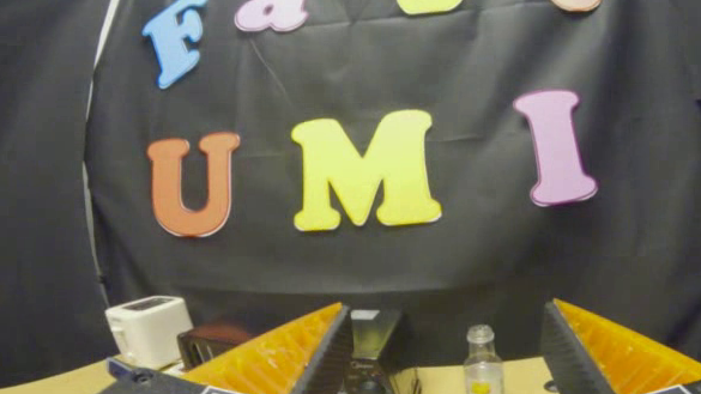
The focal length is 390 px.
- Judging by depth only, is the surface at (369, 99) nearer to the viewer than the surface at (605, 224)?
- No
- Judging by depth only, is the surface at (409, 12) nearer to the viewer than the surface at (594, 121)?
- No
- Judging by depth only, is the surface at (654, 20) nearer to the viewer than the surface at (183, 42)?
- Yes
- Could you estimate how far the surface at (518, 313) is from the camera (centimeters)? Round it.
- About 82 cm.
